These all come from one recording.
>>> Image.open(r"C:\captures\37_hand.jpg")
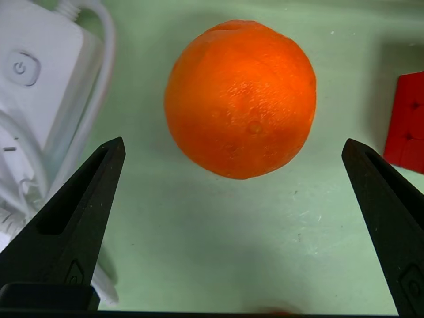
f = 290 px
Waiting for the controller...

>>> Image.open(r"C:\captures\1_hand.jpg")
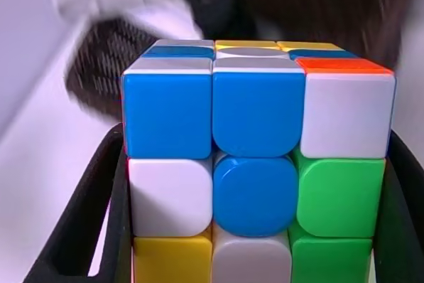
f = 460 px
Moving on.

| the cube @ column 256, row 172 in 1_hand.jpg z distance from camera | 11 centimeters |
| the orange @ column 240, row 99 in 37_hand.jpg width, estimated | 7 centimeters |
